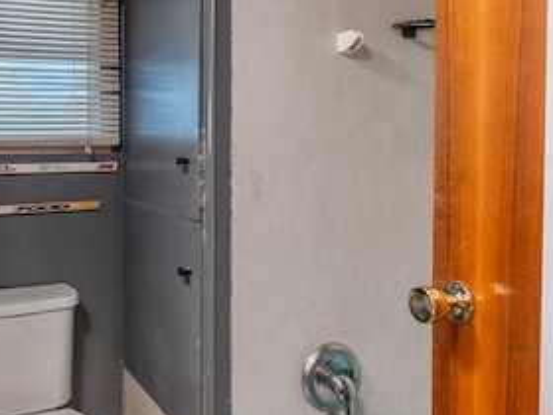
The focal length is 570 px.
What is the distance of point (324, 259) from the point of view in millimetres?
1675

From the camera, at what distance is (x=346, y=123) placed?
5.46 feet

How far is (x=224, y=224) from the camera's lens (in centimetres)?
152

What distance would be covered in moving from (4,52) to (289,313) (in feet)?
4.48

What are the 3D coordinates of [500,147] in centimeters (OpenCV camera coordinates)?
(26, -8, 72)

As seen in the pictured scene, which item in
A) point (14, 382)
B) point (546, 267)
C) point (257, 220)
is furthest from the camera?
point (14, 382)

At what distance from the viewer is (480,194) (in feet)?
2.46

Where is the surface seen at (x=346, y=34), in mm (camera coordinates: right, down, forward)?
(183, -482, 1578)

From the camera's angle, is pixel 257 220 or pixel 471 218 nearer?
pixel 471 218

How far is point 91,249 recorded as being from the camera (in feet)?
7.09

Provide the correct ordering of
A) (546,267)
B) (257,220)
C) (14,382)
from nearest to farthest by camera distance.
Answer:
(546,267) → (257,220) → (14,382)

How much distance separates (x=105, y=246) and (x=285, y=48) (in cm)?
111

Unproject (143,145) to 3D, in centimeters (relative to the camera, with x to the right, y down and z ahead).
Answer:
(-48, -23, 197)

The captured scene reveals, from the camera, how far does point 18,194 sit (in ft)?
6.61

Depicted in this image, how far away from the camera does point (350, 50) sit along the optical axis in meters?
1.59

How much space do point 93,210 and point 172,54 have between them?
784 millimetres

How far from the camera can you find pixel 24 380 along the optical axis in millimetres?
1901

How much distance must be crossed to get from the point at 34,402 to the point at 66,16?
4.58ft

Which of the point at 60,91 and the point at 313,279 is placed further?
the point at 60,91

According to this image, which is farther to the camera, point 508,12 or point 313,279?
point 313,279

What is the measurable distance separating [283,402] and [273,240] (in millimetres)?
449

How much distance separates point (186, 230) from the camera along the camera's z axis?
1645mm

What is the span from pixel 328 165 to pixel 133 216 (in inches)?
32.5
